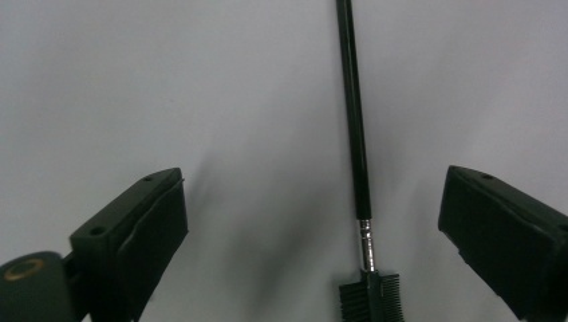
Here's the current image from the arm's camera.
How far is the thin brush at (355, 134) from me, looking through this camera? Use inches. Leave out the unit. 4
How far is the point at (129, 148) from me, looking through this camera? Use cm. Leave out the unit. 11
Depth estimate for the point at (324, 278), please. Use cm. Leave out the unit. 12
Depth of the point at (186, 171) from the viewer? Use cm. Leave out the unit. 11
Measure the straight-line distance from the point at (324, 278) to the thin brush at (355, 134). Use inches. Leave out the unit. 2
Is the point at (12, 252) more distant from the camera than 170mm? no
